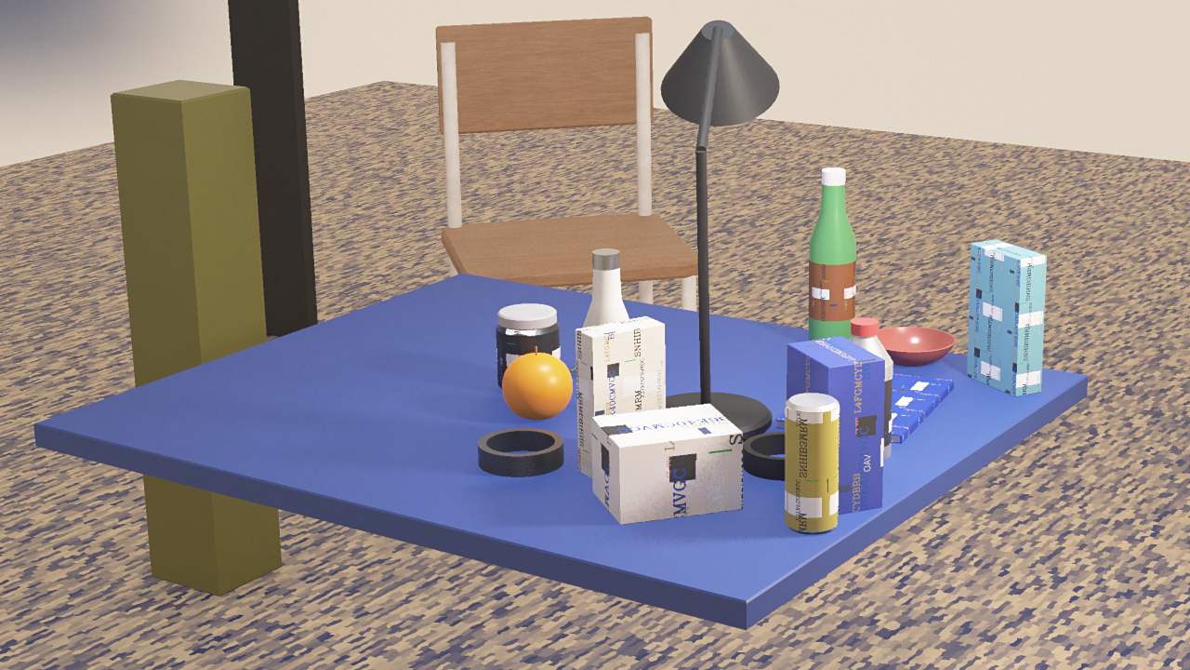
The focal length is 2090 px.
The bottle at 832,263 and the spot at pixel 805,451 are 0.64 meters apart.
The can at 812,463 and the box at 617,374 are 0.27 meters apart.
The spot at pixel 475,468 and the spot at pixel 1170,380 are 2.65 meters apart.
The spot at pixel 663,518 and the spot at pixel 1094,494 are 1.97 meters apart.
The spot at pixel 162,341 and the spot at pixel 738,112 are 1.28 meters apart.
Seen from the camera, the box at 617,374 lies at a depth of 2.23 meters.
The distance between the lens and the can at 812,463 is 2.06 meters.
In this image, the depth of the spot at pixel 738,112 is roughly 2.56 meters.
